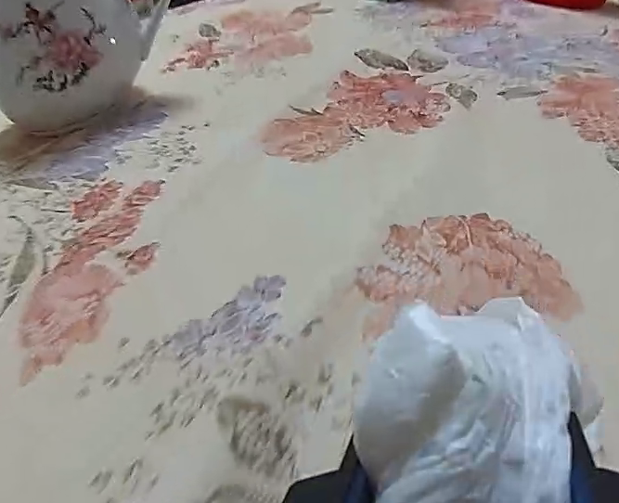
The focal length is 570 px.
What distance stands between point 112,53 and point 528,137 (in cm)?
29.3

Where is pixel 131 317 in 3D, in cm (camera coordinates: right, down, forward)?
(-7.6, 2.6, 23.3)

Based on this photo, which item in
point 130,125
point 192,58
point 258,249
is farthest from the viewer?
point 192,58

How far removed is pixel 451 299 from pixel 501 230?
5.6cm

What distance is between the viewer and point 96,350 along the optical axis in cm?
22.0

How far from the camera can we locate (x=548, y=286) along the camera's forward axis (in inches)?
8.71

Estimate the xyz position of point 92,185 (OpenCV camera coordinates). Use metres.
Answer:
(-0.135, -0.041, 0.331)

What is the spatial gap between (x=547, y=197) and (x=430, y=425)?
0.211m

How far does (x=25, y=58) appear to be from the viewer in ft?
1.149

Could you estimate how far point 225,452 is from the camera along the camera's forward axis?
0.576 feet

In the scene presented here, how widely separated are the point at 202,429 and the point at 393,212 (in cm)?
14.1

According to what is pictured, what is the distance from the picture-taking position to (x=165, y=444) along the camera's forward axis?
18.1 cm

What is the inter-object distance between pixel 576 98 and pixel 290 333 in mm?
297

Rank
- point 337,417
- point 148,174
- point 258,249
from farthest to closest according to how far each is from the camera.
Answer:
point 148,174 > point 258,249 > point 337,417

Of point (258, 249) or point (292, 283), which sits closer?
point (292, 283)

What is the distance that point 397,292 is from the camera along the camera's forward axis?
22.7 centimetres

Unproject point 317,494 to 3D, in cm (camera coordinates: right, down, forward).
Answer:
(0.0, 4.0, 9.0)

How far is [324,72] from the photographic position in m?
0.439

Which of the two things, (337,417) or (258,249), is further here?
(258,249)

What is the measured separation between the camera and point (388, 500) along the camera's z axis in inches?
3.81

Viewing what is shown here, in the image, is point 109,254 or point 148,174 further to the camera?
point 148,174

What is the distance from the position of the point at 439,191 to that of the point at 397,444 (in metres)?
0.204

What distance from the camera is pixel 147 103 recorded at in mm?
428
